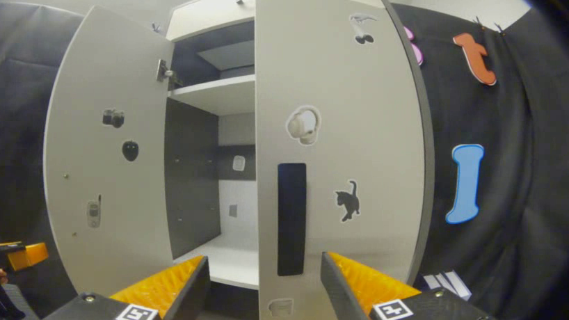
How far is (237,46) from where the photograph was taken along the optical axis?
0.50 metres

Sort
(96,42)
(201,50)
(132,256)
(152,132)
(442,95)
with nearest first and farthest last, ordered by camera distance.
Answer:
(96,42) → (132,256) → (152,132) → (201,50) → (442,95)

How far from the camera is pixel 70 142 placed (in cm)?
19.8

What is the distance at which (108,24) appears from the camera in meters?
0.22

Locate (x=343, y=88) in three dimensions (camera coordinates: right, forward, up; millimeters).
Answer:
(83, 289, 112)

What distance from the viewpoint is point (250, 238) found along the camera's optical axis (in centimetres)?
67.8

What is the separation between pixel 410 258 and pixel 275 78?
36.8 cm

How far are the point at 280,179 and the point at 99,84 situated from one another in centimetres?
32.2

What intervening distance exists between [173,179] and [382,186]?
42.4cm

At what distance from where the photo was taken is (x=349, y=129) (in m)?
0.29

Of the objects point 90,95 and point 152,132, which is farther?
point 152,132

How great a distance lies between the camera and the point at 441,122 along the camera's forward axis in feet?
1.97

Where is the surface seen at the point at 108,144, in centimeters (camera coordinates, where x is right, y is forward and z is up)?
(-27.4, 27.1, 3.0)

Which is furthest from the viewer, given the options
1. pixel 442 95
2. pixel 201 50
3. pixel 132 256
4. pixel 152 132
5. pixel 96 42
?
pixel 442 95

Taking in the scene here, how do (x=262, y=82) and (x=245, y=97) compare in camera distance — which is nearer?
(x=262, y=82)

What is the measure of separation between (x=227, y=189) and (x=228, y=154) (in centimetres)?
13.1

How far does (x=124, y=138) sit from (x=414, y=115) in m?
0.47

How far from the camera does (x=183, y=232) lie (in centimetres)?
48.4

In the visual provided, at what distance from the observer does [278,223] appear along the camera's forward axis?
0.28 meters

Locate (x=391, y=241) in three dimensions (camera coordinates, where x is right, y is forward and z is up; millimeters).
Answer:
(164, 289, -136)

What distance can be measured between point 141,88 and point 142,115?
6.1 centimetres

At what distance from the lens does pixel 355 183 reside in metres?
0.29

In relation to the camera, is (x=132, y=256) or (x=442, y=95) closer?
(x=132, y=256)
